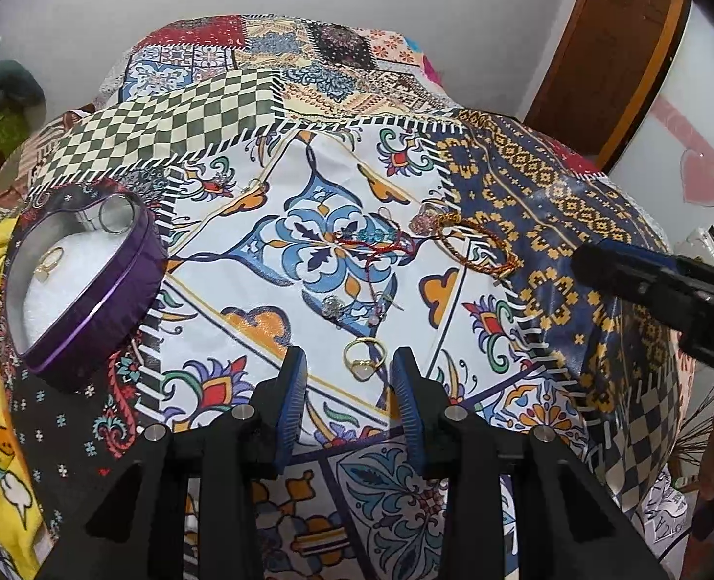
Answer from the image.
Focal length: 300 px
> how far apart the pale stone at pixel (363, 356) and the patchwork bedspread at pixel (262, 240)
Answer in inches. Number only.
3.2
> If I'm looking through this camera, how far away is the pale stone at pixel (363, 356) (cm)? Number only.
13.2
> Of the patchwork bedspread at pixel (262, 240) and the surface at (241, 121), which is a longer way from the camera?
surface at (241, 121)
